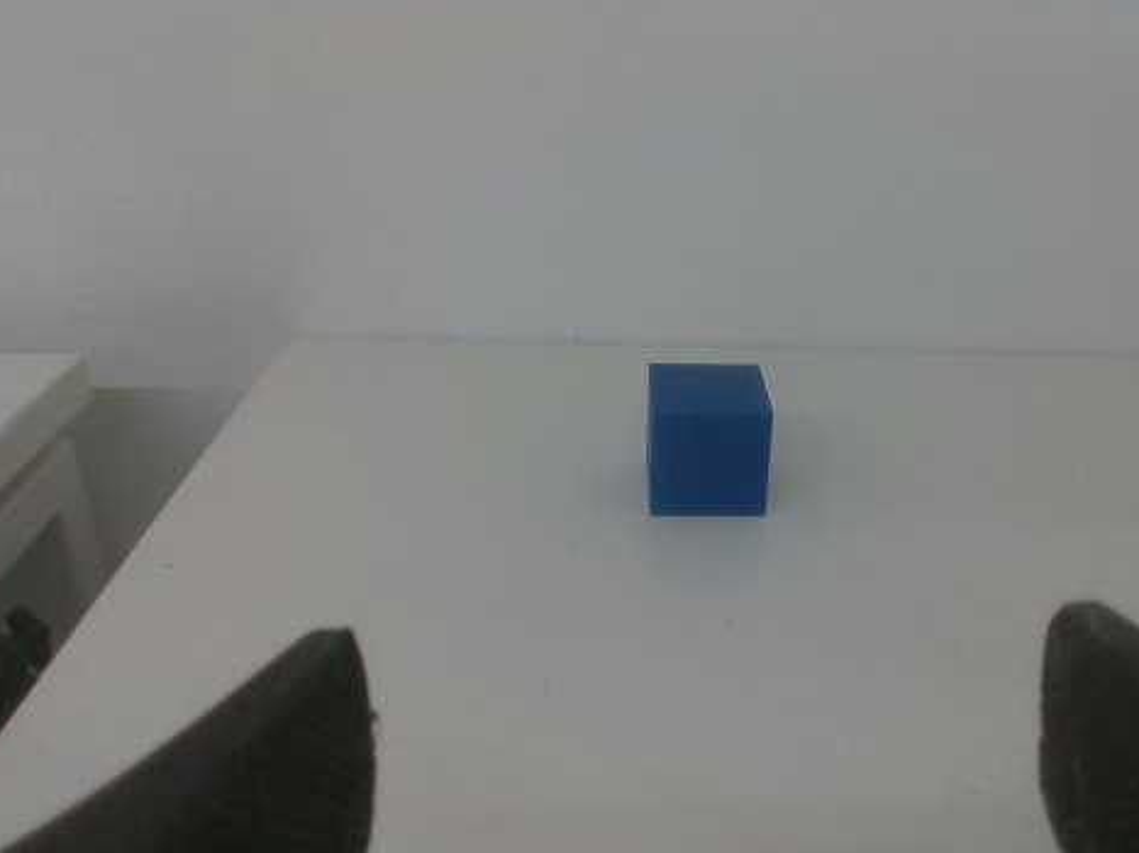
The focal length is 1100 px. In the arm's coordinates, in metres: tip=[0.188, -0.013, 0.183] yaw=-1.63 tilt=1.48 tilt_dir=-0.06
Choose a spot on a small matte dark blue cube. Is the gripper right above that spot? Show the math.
Small matte dark blue cube: at (710, 439)
Spot straight below the gripper: below the picture
Error right in the picture ≈ 0.015 m
Error up in the picture ≈ 0.323 m
Picture right, in the arm's axes = (cos(yaw), sin(yaw)) = (cos(-1.63), sin(-1.63)) = (-0.059, -0.998)
Picture up, in the arm's axes = (-sin(yaw), cos(yaw)) = (0.998, -0.059)
Move = error right * picture right + error up * picture up = 0.015 * (-0.059, -0.998) + 0.323 * (0.998, -0.059) = (0.321, -0.034) m
New position = tip + move = (0.188, -0.013) + (0.321, -0.034) = (0.509, -0.047) m
Distance to move = sqrt(0.321^2 + (-0.034)^2) = 0.323 m
Lined up (within 0.02 m)? 0.323 >= 0.02, so no
